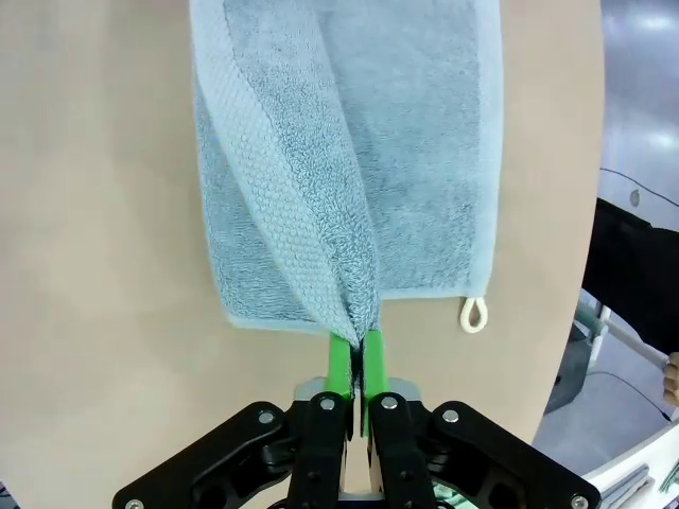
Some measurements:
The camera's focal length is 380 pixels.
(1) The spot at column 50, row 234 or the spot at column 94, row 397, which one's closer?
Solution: The closer one is the spot at column 50, row 234.
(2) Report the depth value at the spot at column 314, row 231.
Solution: About 13.8 centimetres.
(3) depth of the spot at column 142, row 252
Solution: Close to 21.4 centimetres.
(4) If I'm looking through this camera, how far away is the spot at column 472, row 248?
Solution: Close to 25.6 centimetres.
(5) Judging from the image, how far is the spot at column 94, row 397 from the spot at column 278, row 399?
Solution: roughly 14.5 centimetres
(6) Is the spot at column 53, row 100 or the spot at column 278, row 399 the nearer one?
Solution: The spot at column 53, row 100, it seems.
